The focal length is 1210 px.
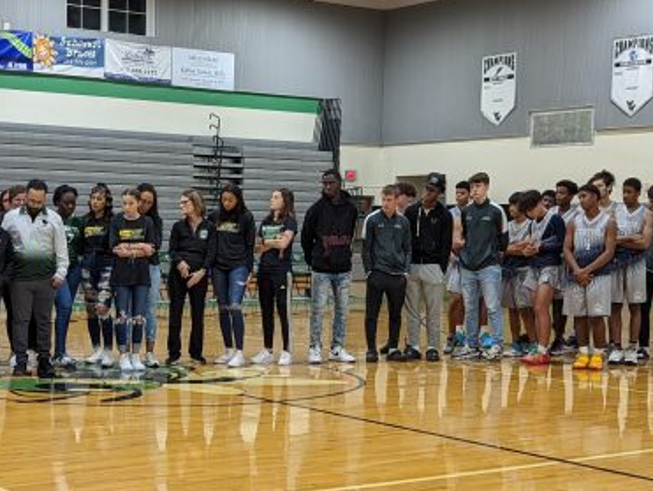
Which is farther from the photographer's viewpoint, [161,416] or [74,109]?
[74,109]

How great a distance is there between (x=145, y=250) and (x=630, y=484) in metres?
4.66

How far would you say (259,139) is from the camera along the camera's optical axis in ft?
82.8

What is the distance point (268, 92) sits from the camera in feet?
84.4

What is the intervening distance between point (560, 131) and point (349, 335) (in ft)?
42.1

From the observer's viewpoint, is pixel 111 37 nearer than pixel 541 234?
No

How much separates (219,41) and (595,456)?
64.9 ft

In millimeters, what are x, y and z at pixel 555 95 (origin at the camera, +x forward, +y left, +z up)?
(24772, -4550, 2976)

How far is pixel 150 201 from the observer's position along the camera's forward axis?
9366 millimetres

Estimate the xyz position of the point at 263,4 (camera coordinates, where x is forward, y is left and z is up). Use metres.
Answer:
(25.77, 1.35, 5.08)

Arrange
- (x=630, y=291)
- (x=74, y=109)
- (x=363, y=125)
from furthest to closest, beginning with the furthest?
(x=363, y=125) > (x=74, y=109) > (x=630, y=291)

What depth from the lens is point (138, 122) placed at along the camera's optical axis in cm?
2359

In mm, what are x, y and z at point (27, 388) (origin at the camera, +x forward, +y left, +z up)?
(8216, 2066, -983)

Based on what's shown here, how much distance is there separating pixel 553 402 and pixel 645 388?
1.21 metres

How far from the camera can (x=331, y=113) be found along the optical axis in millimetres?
26351

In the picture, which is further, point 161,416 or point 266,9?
point 266,9

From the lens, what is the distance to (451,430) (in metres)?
6.97

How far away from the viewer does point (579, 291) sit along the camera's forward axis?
10364 millimetres

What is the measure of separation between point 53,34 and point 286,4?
567 centimetres

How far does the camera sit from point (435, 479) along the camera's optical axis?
5.56 m

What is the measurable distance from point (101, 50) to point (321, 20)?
18.7ft

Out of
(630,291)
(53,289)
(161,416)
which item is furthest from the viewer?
(630,291)

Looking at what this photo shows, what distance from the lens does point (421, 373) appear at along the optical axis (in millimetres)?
9661
